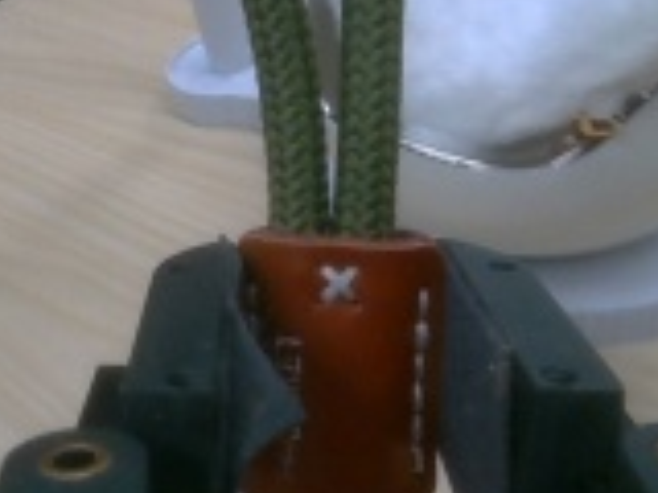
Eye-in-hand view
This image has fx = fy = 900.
The camera sees the spot at (454, 121) at a depth of 221 mm.
Of the spot at (187, 285) and the spot at (166, 166), the more remote from the camera is the spot at (166, 166).
Along the camera's viewing axis, the spot at (355, 462) is 87 mm out.
The image puts the spot at (351, 437) at a depth of 86 mm.
